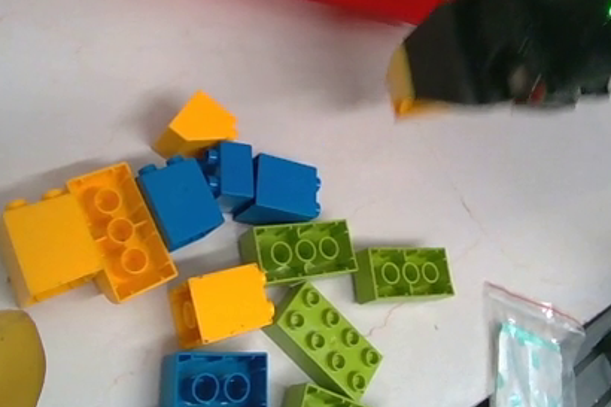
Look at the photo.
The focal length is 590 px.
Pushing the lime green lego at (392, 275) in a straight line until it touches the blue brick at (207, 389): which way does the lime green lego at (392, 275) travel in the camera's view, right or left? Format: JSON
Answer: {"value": "left"}
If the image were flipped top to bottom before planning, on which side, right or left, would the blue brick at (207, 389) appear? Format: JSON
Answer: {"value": "left"}
